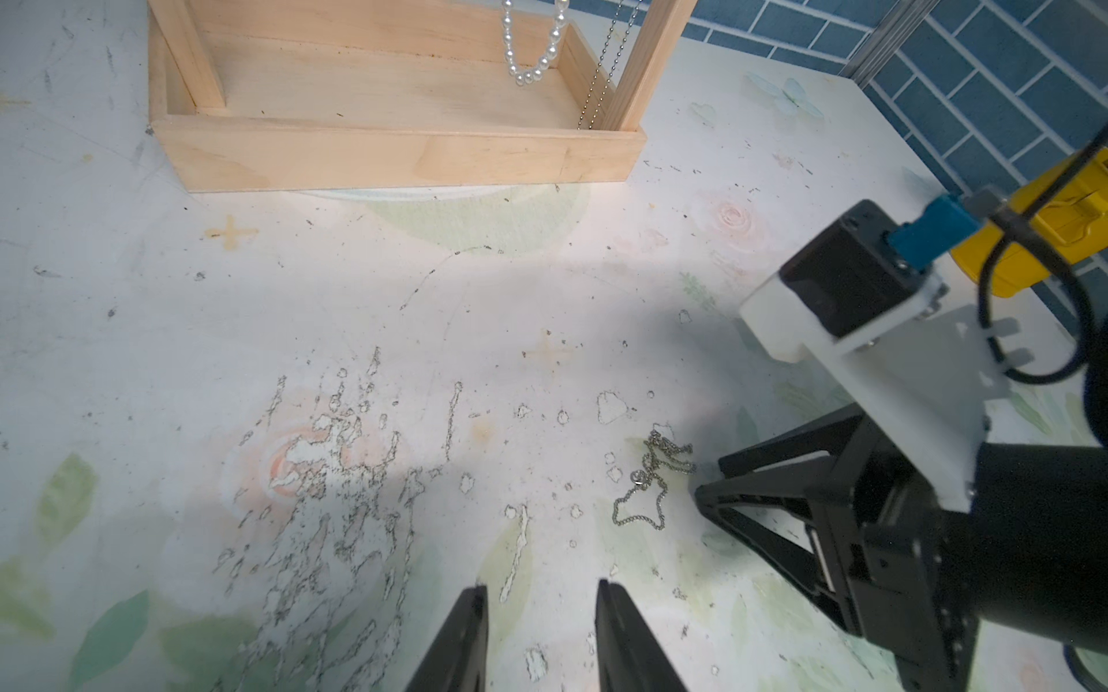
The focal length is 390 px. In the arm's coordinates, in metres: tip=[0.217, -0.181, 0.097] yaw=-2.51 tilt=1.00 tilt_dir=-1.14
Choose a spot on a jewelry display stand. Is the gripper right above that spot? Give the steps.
Jewelry display stand: at (306, 94)
Spot straight below the gripper: (480, 593)
Gap right in the picture ≈ -0.141 m
Gap up in the picture ≈ 0.280 m
Picture right, in the arm's axes = (cos(yaw), sin(yaw)) = (cos(-2.51), sin(-2.51)) = (-0.807, -0.590)
Picture up, in the arm's axes = (-sin(yaw), cos(yaw)) = (0.590, -0.807)
Move = gap right * picture right + gap up * picture up = -0.141 * (-0.807, -0.590) + 0.280 * (0.590, -0.807) = (0.279, -0.143) m
Target = tip + move = (0.217, -0.181) + (0.279, -0.143) = (0.496, -0.324) m
Distance to move = sqrt(0.279^2 + (-0.143)^2) = 0.314 m
Lined up (within 0.02 m)? 0.314 >= 0.02, so no
